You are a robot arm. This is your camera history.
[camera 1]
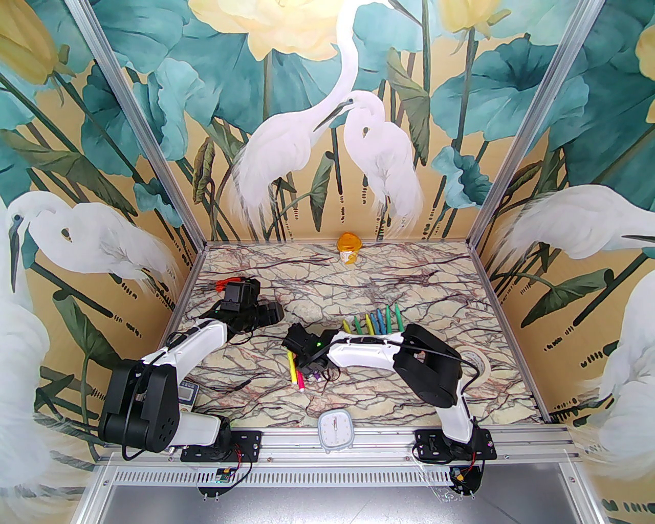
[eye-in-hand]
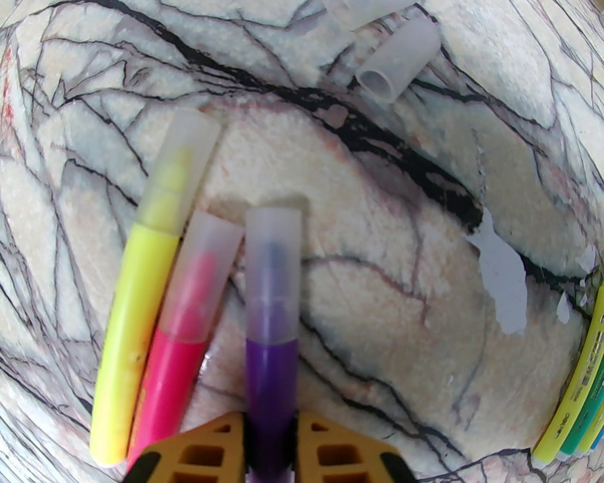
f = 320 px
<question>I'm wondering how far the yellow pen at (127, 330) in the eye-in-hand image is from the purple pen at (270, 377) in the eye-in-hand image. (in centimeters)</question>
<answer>My estimate is 4.3 cm.</answer>
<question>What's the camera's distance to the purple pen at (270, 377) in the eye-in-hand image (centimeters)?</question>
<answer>Around 8.0 cm.</answer>
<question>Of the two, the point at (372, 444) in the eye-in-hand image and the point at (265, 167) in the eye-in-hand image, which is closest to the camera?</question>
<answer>That's the point at (372, 444) in the eye-in-hand image.</answer>
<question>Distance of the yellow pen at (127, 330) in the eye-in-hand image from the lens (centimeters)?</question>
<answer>8.3 cm.</answer>
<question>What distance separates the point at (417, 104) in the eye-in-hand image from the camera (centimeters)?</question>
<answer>That's 9.0 cm.</answer>
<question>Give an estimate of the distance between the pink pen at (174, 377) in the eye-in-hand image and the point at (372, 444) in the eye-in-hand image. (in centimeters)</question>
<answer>Somewhere around 5.8 cm.</answer>
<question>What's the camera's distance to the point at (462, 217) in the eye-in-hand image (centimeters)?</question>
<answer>The depth is 9.0 cm.</answer>
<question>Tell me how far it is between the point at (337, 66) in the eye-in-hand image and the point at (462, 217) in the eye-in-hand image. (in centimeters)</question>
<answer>Looks like 6.5 cm.</answer>
